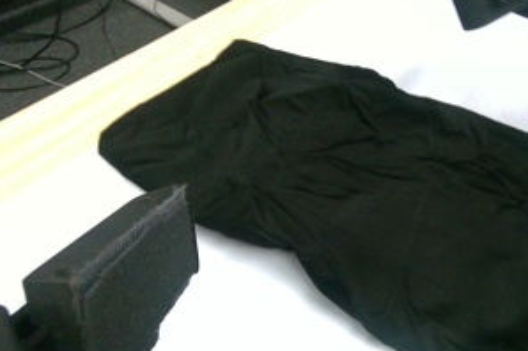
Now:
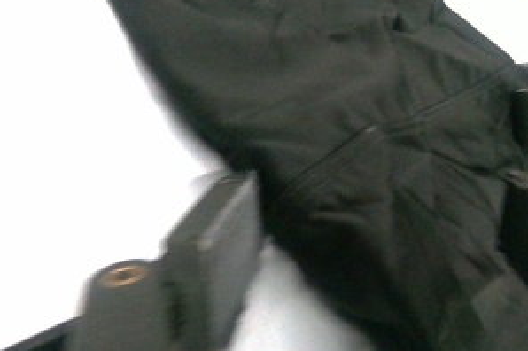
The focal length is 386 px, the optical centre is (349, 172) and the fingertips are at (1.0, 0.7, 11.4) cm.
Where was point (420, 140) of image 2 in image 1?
[277, 163]
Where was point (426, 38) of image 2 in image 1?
[284, 88]
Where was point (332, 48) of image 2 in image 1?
[233, 133]
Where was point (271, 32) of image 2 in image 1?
[202, 145]
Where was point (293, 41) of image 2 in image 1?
[212, 145]
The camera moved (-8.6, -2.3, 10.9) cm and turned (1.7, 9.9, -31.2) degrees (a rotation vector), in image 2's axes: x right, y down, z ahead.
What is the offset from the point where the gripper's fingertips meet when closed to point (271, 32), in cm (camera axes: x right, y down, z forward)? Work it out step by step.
Same point in image 1: (202, 145)
Lens distortion: small
With the camera's turn undone = (202, 145) rotated by (-1.7, -9.9, 31.2) degrees = (160, 58)
Parallax in x = 160 - 271 = -111 px
Pixels from centre = 160 - 349 = -189 px
Depth = (focal length * move right - pixels from centre * move ahead) / parallax = (386 * (-8.6) - (-189) * 10.9) / (-111) = (-3319.6 - (-2060.1)) / (-111) = -1259.5 / (-111) = 11.3 cm
Right of the camera = (x - centre x) * depth / focal length = (271 - 349) * 11.3 / 386 = -2.3 cm
Down from the camera = (y - centre y) * depth / focal length = (32 - 172) * 11.3 / 386 = -4.1 cm
From the fingertips = (right, down, depth) - fingertips = (-2.3, -4.1, 11.3) - (1.0, 0.7, 11.4) = (-3.3, -4.8, -0.1) cm
Between the fingers? no
